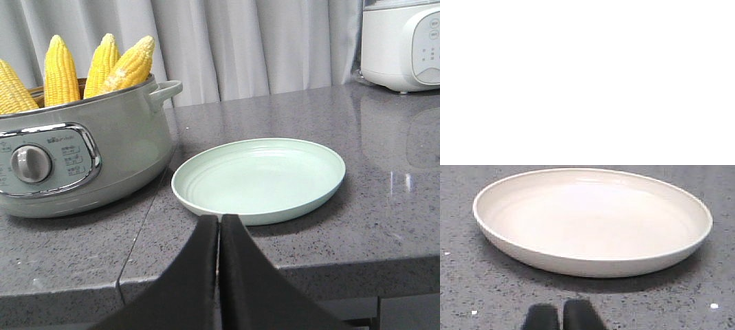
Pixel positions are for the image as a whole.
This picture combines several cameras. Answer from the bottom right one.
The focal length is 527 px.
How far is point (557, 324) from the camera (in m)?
0.105
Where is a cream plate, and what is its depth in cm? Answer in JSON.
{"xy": [591, 222], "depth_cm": 46.6}
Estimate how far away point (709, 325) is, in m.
0.337
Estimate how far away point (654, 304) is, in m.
0.357
